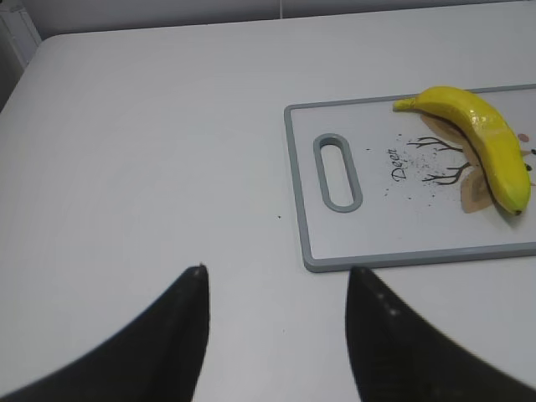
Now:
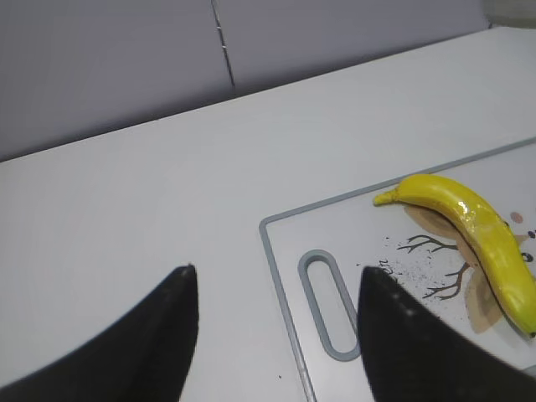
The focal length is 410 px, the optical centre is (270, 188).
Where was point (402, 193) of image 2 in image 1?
[420, 100]
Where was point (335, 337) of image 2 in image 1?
[335, 196]
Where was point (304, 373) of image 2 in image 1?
[301, 216]
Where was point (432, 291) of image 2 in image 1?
[432, 177]
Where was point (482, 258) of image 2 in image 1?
[484, 155]
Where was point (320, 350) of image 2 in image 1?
[319, 203]
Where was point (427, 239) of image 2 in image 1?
[436, 140]
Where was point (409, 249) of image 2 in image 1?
[417, 146]
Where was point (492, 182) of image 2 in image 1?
[506, 109]
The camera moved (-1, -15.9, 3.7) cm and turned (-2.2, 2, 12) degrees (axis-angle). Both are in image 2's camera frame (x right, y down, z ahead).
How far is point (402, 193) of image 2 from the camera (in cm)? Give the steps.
Same point in image 1: (420, 100)
Lens distortion: small
With the camera's turn undone = (420, 100) rotated by (2.2, -2, -12) degrees = (382, 57)
Disparity in y = 57 - 193 = -136 px
Pixels from centre = 57 - 188 = -131 px
Depth = (focal length * move down - pixels from centre * move ahead) / disparity = (410 * (-15.9) - (-131) * 3.7) / (-136) = (-6519 - (-484.7)) / (-136) = -6034.3 / (-136) = 44.4 cm
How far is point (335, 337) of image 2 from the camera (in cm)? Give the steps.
Same point in image 1: (335, 196)
Lens distortion: small
With the camera's turn undone = (335, 196) rotated by (2.2, -2, -12) degrees = (319, 168)
Disparity in y = 168 - 337 = -169 px
Pixels from centre = 168 - 188 = -20 px
Depth = (focal length * move down - pixels from centre * move ahead) / disparity = (410 * (-15.9) - (-20) * 3.7) / (-169) = (-6519 - (-74)) / (-169) = -6445 / (-169) = 38.1 cm
